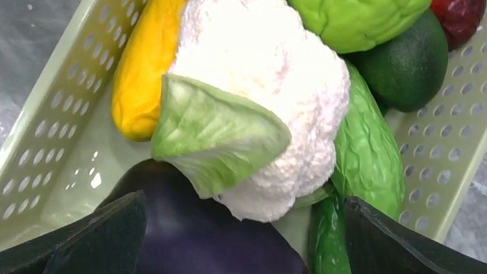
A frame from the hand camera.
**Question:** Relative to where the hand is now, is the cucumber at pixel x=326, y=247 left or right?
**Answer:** Right

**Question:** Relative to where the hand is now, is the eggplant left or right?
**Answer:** Left

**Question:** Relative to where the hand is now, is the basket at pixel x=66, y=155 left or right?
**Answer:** Left

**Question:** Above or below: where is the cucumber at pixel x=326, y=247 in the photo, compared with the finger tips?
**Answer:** Below

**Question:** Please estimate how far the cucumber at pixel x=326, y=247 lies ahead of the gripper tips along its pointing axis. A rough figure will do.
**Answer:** 0.03 metres

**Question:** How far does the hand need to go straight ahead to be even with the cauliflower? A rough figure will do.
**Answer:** 0.04 metres

